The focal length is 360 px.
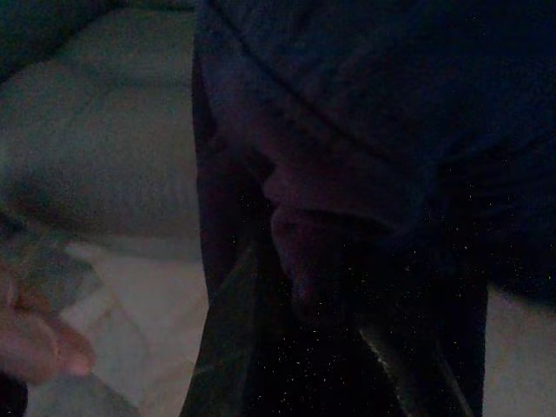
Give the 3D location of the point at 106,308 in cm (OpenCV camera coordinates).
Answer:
(-39.8, 22.0, 79.2)

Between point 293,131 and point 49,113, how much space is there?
0.55 metres

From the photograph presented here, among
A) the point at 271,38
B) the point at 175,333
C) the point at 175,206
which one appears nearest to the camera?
the point at 271,38

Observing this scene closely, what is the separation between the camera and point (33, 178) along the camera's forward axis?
46.6 cm

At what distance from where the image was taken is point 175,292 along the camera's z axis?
79.5 centimetres

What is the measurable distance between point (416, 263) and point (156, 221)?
446 mm

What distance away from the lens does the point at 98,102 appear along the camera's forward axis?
0.50 m

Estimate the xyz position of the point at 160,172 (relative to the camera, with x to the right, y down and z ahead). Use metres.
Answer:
(-0.154, -0.050, 0.443)

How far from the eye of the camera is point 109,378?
0.72 metres

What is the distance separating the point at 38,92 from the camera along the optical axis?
507 millimetres

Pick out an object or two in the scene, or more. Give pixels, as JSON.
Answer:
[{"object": "navy cloth", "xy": [365, 130]}]

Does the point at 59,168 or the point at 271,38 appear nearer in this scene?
the point at 271,38

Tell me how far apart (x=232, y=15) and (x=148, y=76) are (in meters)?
0.57

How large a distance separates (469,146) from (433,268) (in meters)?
0.03

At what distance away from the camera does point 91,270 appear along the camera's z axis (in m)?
0.84

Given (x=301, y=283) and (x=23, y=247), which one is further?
(x=23, y=247)

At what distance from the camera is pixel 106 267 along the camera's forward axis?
0.84 m

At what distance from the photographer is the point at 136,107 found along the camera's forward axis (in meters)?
0.48
